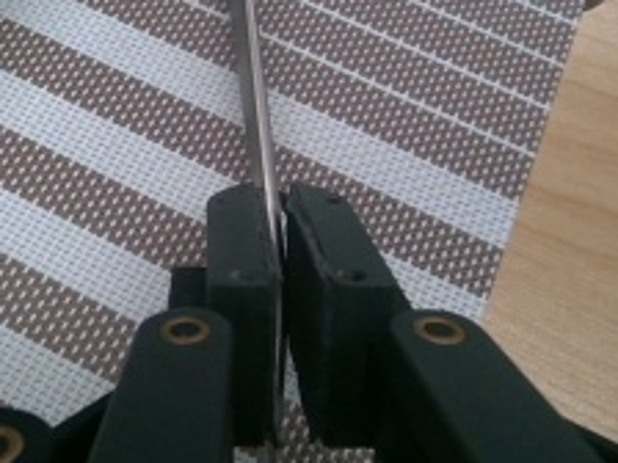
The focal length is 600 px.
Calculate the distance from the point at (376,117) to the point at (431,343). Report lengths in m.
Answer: 0.072 metres.
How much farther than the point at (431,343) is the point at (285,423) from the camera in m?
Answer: 0.025 metres.
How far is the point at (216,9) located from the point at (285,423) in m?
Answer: 0.090 metres.
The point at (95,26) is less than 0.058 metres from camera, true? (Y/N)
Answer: N.
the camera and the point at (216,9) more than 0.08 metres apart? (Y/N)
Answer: Y.
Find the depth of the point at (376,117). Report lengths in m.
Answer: 0.131 metres.
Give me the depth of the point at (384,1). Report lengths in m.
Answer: 0.141 metres.
